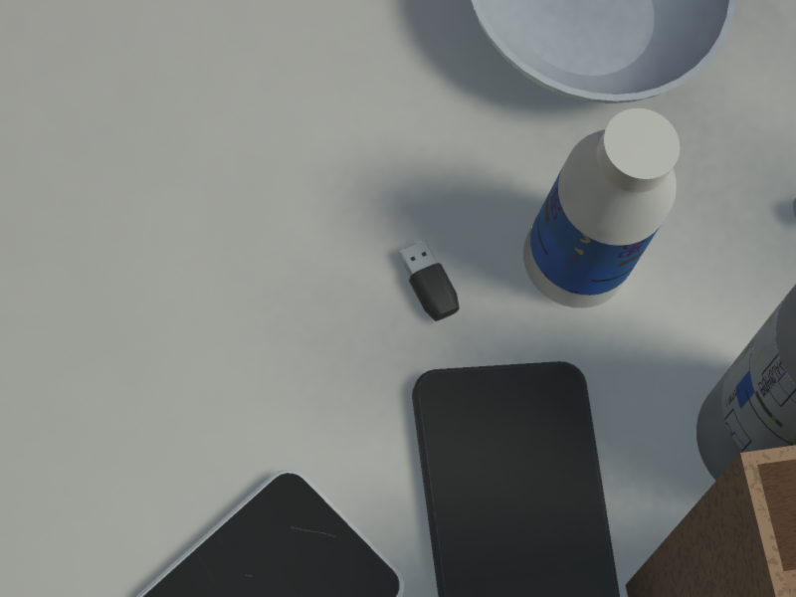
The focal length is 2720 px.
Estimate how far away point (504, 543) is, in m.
1.09
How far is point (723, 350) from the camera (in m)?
1.15
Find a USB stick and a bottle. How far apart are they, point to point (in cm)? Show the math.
USB stick: at (430, 282), depth ~ 112.8 cm
Bottle: at (603, 210), depth ~ 106.5 cm
Gap across the image ~ 7.2 cm
Depth gap = 112.8 - 106.5 = 6.3 cm
Distance = sqrt(gap across the image**2 + depth gap**2) = sqrt(7.2**2 + 6.3**2) = 9.6 cm
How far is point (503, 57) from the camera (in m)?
1.15
